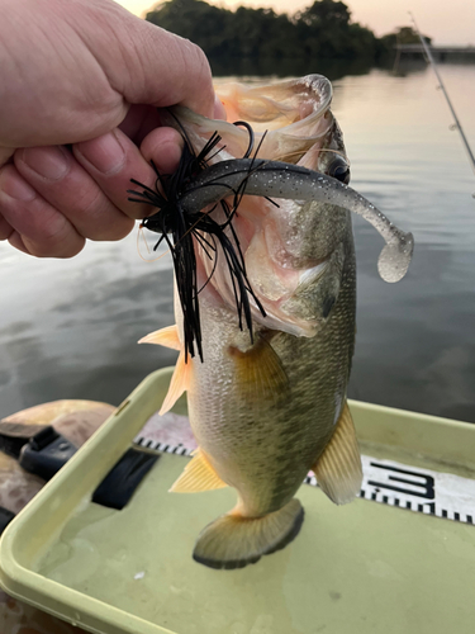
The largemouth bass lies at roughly 13 inches from the camera.
